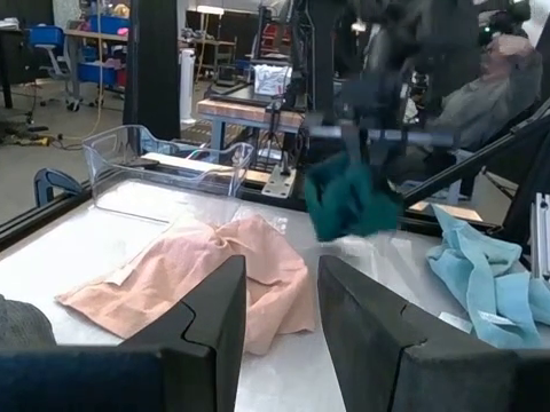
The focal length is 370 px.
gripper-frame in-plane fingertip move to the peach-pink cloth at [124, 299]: left 6.0 in, down 7.0 in
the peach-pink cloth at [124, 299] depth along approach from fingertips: 10.0 in
